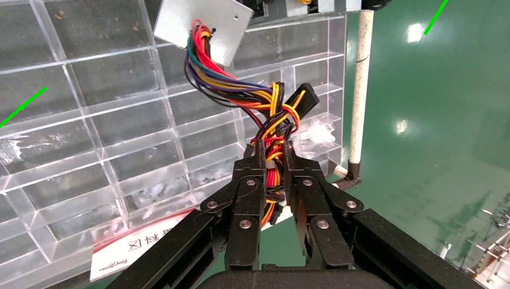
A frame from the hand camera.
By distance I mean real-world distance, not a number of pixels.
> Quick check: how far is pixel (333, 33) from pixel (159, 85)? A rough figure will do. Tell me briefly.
~0.39 meters
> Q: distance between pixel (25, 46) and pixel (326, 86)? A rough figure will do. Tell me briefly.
About 0.55 meters, straight-line.
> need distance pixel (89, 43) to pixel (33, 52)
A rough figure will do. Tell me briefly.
Just about 0.07 meters.
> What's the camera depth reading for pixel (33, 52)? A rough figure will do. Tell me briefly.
0.36 meters.
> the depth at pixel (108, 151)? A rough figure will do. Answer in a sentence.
I'd say 0.46 meters.
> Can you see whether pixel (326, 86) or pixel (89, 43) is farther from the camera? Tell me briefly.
Pixel (326, 86), by depth.
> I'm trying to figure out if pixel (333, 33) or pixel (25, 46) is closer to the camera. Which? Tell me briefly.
Looks like pixel (25, 46).
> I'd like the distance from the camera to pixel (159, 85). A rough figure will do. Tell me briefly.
Maybe 0.46 meters.
